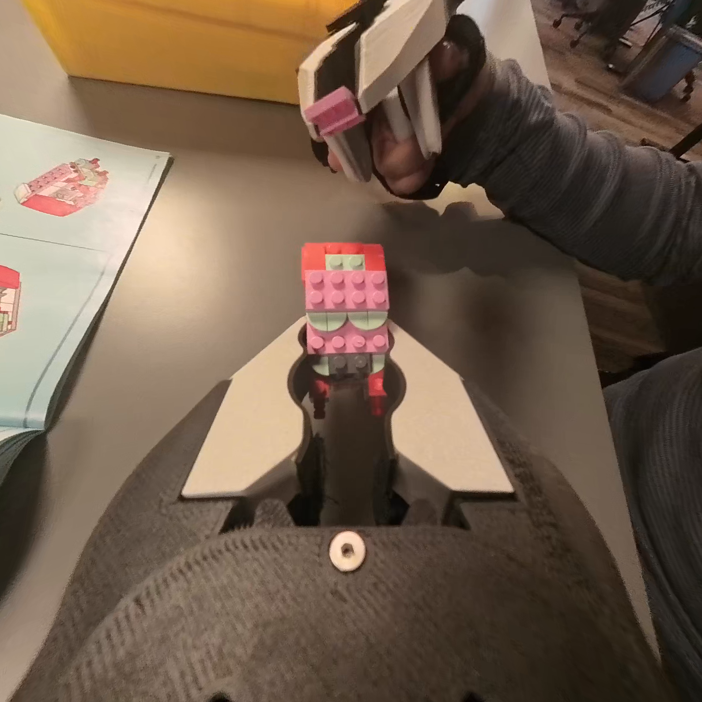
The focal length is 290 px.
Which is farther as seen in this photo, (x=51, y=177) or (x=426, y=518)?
(x=51, y=177)

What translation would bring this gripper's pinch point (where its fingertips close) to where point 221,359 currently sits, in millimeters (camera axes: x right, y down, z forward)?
(-72, 20, 12)

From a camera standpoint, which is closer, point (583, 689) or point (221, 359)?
point (583, 689)

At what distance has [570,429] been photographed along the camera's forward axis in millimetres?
203

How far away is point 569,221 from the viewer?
0.244 m

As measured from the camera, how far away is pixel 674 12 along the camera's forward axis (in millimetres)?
2618

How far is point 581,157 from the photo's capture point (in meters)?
0.214

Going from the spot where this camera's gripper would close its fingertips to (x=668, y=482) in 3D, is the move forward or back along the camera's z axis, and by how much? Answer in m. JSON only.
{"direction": "forward", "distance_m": 0.057}

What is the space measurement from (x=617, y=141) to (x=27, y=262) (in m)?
0.394

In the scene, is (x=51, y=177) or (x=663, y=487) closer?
(x=51, y=177)

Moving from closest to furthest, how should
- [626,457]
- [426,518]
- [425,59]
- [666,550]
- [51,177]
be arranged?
1. [426,518]
2. [425,59]
3. [51,177]
4. [666,550]
5. [626,457]

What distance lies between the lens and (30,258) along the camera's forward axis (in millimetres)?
160

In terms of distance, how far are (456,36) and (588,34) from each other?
198.29 inches

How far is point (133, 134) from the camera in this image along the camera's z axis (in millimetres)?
216

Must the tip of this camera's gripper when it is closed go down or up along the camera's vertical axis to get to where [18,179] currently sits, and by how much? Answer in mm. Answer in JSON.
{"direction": "up", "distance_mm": 89}

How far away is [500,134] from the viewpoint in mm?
207

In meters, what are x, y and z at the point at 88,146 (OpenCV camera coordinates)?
(-0.180, -0.140, 0.201)

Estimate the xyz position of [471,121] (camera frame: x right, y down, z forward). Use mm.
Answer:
(84, -159, 204)

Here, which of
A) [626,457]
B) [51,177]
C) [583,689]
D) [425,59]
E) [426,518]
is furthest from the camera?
[626,457]

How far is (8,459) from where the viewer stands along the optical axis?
0.379ft

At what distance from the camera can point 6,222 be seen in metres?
0.165

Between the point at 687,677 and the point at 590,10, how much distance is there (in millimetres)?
5278

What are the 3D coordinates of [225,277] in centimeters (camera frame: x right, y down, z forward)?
(-7.9, -4.6, 18.6)

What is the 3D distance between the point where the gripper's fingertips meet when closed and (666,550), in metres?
0.275

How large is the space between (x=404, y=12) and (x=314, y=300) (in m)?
0.109

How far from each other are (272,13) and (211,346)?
24.7 centimetres

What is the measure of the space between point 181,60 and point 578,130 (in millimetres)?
304
